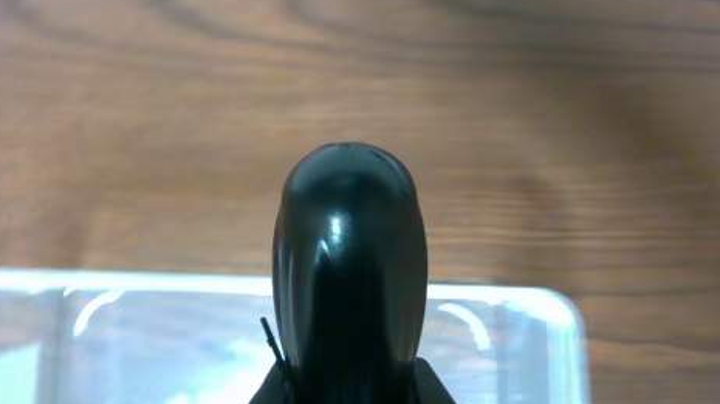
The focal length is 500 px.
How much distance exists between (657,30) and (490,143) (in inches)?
5.15

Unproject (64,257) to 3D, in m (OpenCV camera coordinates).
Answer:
(-0.202, 0.038, 0.334)

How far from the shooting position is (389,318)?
7.6 centimetres

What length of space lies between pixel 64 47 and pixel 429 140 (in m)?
0.262

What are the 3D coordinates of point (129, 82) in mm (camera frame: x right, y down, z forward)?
(-159, -82, 342)

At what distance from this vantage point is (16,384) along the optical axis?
28.2 cm

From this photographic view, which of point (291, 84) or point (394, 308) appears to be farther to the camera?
point (291, 84)

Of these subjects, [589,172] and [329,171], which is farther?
[589,172]

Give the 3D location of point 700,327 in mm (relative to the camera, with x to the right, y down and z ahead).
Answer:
(213, 79, 316)

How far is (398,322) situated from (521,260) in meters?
0.265

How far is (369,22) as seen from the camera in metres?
0.341

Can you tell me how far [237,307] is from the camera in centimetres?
32.8

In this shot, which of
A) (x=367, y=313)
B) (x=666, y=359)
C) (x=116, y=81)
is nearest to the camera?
(x=367, y=313)

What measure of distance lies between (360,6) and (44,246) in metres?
0.271

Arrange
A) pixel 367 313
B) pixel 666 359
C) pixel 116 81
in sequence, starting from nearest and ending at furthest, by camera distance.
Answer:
1. pixel 367 313
2. pixel 666 359
3. pixel 116 81

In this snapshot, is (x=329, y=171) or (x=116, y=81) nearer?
(x=329, y=171)

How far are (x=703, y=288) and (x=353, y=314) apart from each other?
330 millimetres

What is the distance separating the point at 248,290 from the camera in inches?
12.92

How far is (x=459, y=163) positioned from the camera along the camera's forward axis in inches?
13.04

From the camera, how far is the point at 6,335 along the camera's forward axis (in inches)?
10.52

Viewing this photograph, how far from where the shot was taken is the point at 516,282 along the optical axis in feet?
1.059

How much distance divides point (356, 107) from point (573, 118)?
5.55 inches

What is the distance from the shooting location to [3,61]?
1.137 feet
